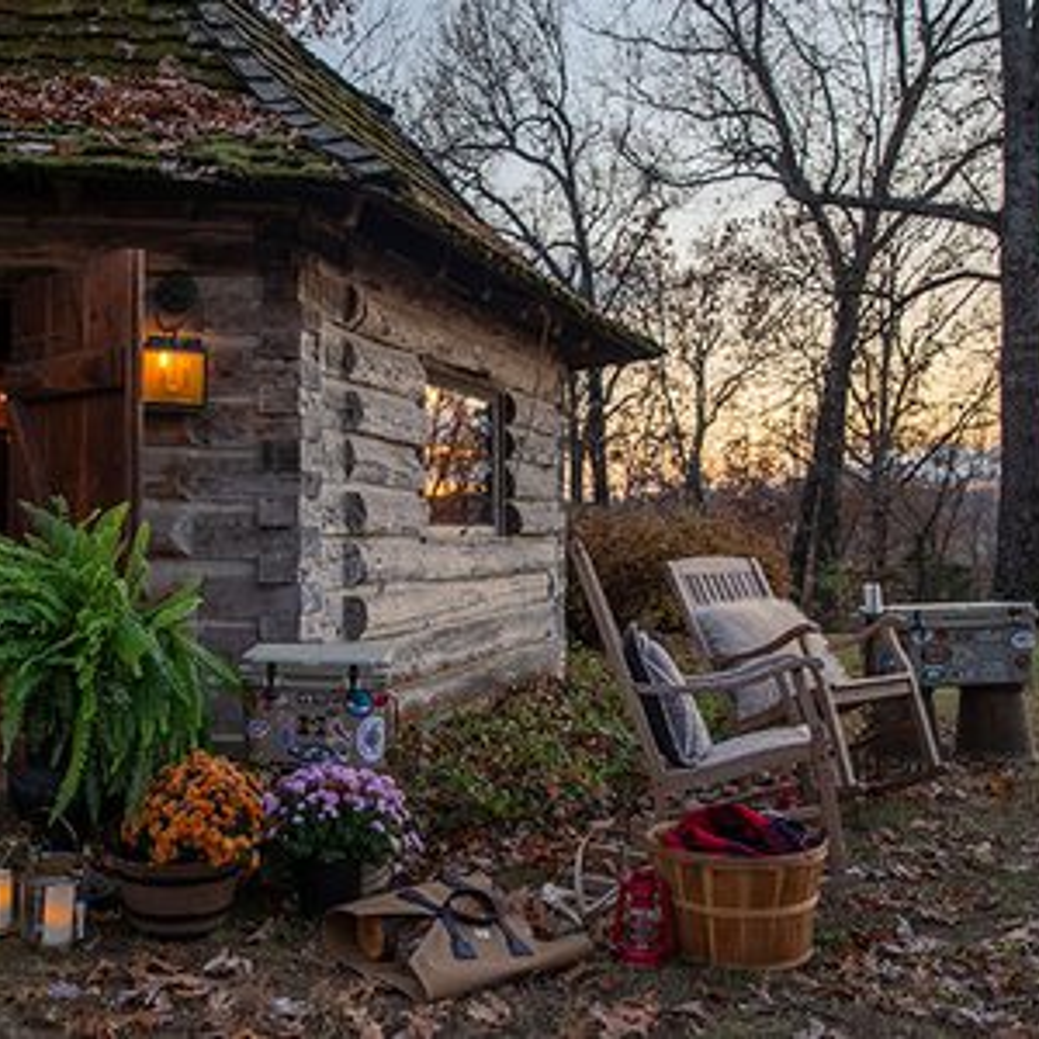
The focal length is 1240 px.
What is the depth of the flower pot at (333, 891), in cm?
453.3
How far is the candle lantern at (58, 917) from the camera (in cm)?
425.4
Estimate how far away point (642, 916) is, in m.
4.14
